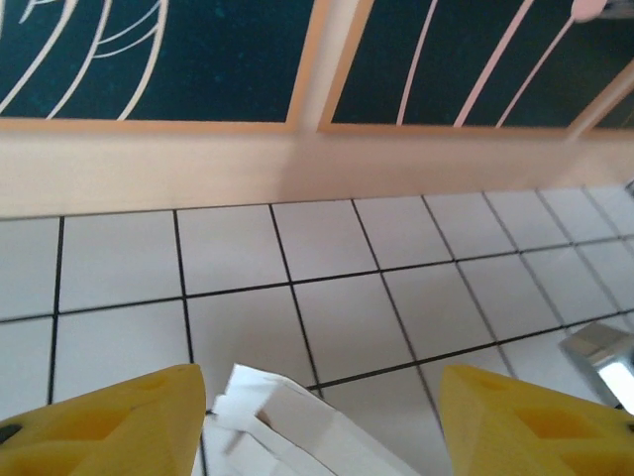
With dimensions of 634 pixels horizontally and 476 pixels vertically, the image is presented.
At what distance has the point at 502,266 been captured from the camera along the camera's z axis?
1.538ft

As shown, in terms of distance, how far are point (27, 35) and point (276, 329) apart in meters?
0.28

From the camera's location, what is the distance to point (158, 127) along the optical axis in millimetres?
313

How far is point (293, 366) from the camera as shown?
340 millimetres

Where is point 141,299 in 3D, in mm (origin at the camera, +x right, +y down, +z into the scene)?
(-151, 52, 338)

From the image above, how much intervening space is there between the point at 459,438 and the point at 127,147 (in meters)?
0.32

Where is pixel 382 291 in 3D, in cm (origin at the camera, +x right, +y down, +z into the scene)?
(7.0, 5.2, 40.6)

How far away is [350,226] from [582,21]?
0.28 m

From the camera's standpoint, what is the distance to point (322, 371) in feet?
1.13

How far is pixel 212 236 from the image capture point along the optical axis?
391 mm

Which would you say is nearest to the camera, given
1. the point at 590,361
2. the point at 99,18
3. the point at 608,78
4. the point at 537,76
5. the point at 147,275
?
the point at 590,361

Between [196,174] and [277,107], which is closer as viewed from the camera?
[277,107]

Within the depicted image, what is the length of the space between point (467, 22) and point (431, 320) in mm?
271

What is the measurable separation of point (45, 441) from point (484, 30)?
37.5 centimetres

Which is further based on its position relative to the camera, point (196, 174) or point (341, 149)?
point (341, 149)

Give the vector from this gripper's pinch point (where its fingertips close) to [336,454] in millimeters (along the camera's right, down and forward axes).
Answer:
(9, 71, 97)

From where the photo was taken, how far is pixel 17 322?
0.30 m

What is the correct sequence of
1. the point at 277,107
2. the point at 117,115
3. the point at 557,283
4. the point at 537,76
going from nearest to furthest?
1. the point at 117,115
2. the point at 277,107
3. the point at 537,76
4. the point at 557,283

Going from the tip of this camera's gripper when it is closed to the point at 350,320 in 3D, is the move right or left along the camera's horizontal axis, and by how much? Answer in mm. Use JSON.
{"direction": "right", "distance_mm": 32}

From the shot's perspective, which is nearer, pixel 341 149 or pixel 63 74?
pixel 63 74

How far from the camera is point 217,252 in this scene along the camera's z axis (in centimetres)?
38.3

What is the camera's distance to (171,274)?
0.36 meters

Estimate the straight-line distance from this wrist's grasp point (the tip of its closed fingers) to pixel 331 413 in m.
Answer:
0.12

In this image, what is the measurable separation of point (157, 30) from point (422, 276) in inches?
13.11

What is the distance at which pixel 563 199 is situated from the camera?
1.888ft

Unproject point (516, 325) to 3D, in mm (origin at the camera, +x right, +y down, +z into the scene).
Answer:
(220, 93, 425)

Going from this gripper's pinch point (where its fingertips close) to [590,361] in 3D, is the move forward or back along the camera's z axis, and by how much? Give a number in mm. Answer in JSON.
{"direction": "forward", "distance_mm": 86}
